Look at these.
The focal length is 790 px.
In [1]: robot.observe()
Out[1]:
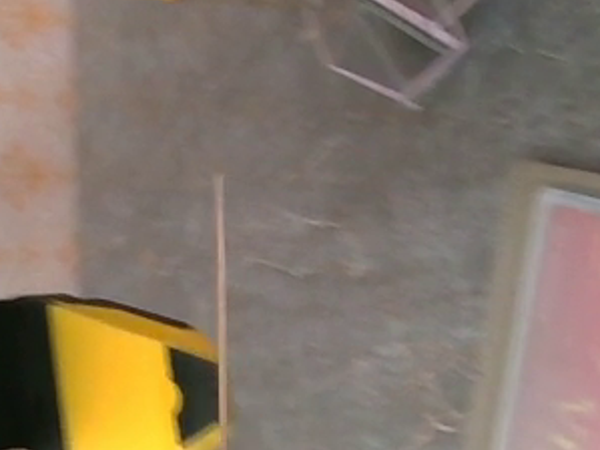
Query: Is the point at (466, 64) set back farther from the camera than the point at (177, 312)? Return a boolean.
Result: false
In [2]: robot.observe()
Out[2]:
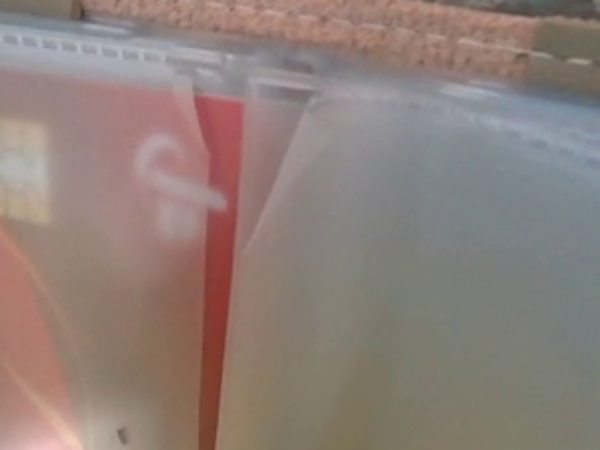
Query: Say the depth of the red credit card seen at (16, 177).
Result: approximately 8.5 centimetres
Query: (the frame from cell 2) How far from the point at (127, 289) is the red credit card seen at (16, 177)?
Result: approximately 1.8 centimetres
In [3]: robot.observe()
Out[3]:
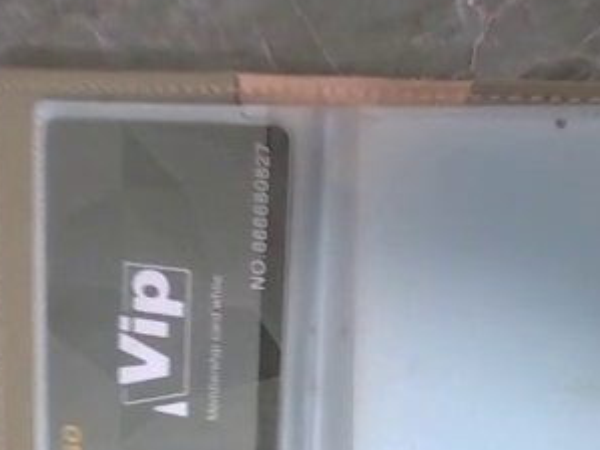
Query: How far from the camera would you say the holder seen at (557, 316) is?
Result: approximately 12.8 centimetres
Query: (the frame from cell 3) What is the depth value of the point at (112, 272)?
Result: approximately 15.6 centimetres
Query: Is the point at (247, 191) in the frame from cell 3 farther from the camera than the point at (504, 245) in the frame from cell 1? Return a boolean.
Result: false
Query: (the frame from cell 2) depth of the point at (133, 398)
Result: approximately 8.9 centimetres
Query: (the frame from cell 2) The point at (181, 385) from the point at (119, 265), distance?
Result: approximately 1.5 centimetres
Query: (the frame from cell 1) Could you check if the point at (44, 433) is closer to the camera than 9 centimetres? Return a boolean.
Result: false
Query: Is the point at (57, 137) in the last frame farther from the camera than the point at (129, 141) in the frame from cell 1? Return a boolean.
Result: false
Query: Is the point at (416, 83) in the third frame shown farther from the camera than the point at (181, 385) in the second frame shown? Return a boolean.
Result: true
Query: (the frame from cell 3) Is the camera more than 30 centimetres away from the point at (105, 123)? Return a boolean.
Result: false
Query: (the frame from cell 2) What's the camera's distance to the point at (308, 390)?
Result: approximately 8.0 centimetres
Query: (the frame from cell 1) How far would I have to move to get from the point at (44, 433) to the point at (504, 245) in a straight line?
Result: approximately 14.6 centimetres
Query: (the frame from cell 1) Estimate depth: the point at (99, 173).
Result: approximately 59.1 centimetres
